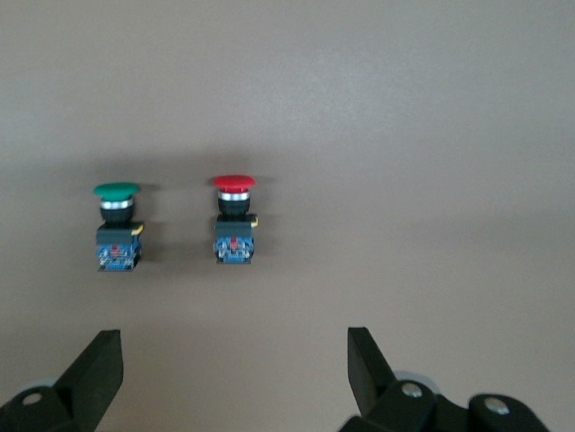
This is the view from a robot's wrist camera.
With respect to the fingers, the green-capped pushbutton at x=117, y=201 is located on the left.
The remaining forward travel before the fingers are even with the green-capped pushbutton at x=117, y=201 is 0.20m.
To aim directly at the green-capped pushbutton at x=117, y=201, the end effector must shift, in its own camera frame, up.
